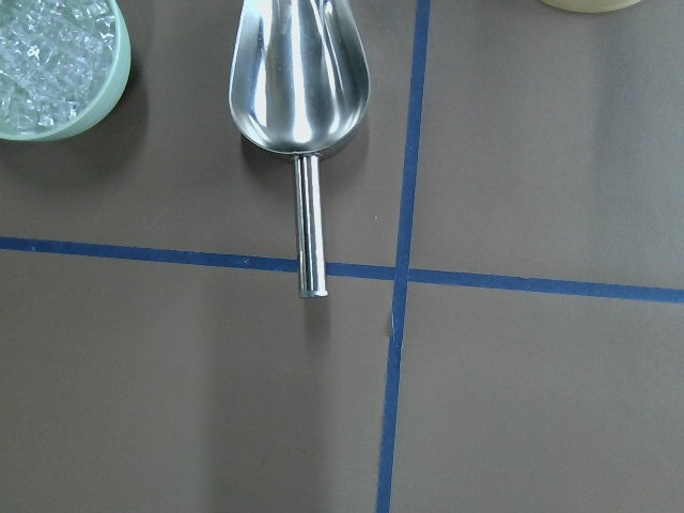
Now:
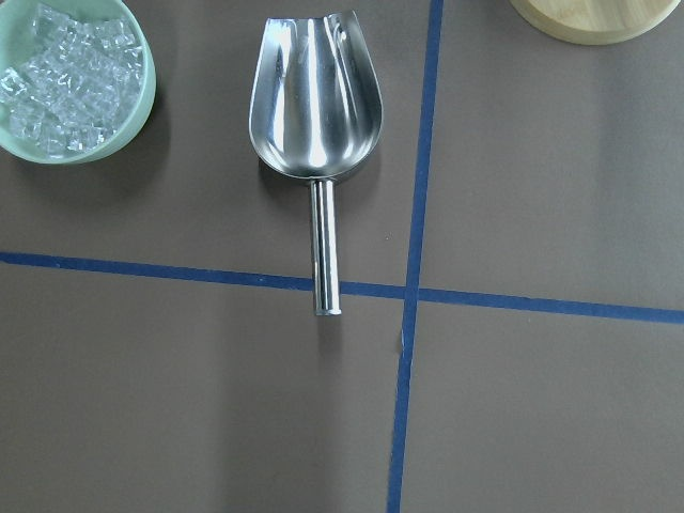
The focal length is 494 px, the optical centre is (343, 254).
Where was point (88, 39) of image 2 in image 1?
[58, 7]
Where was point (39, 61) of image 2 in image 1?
[6, 32]
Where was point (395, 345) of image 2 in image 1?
[385, 328]
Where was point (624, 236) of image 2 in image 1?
[621, 213]
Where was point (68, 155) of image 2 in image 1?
[39, 131]
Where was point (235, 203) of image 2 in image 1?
[217, 182]
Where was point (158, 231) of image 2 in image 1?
[137, 212]
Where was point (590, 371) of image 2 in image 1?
[585, 352]
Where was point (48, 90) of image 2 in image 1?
[17, 63]
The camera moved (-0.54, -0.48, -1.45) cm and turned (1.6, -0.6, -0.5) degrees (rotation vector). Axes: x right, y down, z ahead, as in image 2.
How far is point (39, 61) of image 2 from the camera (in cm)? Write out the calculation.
Match in image 1: (6, 32)
Lens distortion: small
With the camera's turn undone = (6, 32) rotated by (-1.6, 0.6, 0.5) degrees = (19, 47)
Parallax in x = 19 − 39 = -20 px
Pixels from centre = 19 − 343 = -324 px
Depth = (focal length × move right − pixels from centre × move ahead) ÷ parallax = (494 × (-0.54) − (-324) × (-1.45)) ÷ (-20) = (-266.76 − 469.8) ÷ (-20) = -736.56 ÷ (-20) = 36.8 cm
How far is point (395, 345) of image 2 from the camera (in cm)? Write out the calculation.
Match in image 1: (385, 328)
Lens distortion: small
With the camera's turn undone = (385, 328) rotated by (-1.6, 0.6, 0.5) degrees = (390, 343)
Parallax in x = 390 − 395 = -5 px, too small to triangulate
Estimated depth ≈ 38.1 cm
